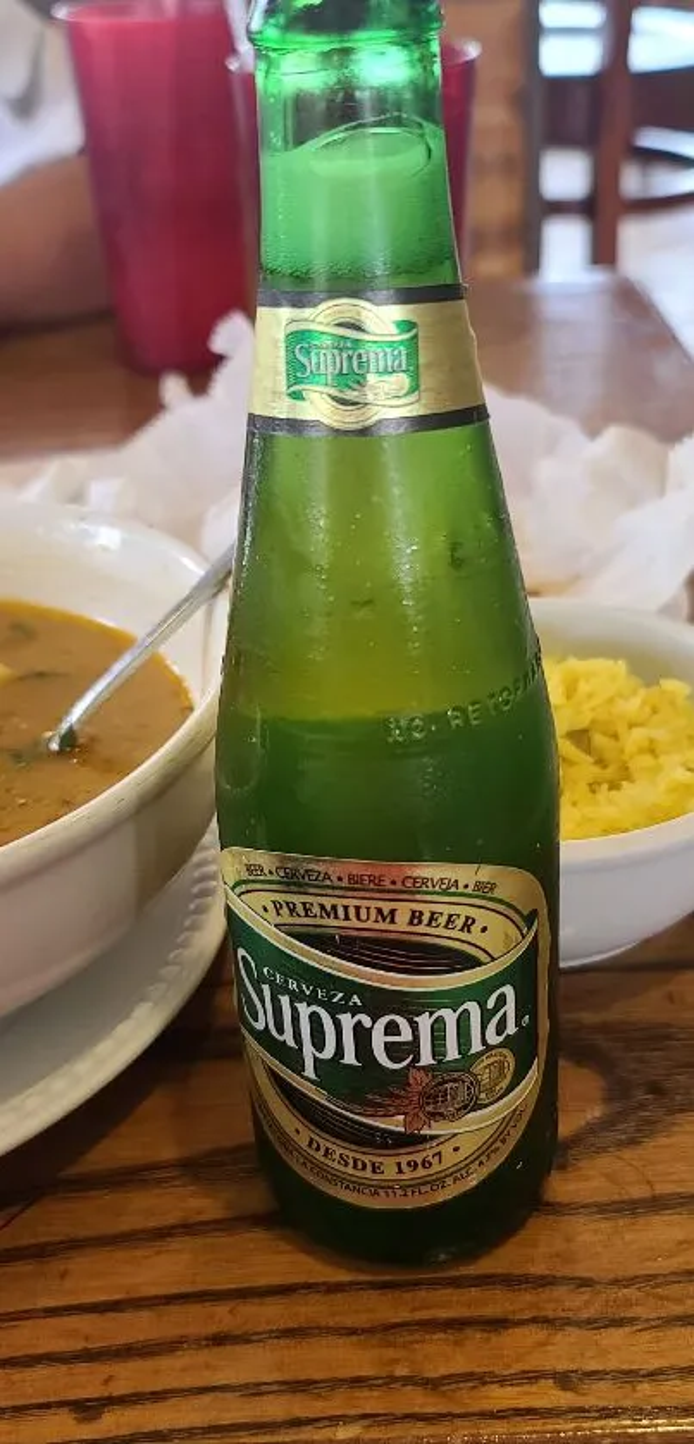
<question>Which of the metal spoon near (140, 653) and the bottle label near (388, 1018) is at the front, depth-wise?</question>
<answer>the bottle label</answer>
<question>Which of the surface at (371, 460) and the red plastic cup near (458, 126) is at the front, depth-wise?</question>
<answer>the surface at (371, 460)</answer>
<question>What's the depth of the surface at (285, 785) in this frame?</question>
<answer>41.7 centimetres</answer>
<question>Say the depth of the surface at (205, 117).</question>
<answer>79.9 centimetres</answer>
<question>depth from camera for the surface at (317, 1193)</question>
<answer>42.6 centimetres</answer>
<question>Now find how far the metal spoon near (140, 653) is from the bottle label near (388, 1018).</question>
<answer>13.8 centimetres</answer>
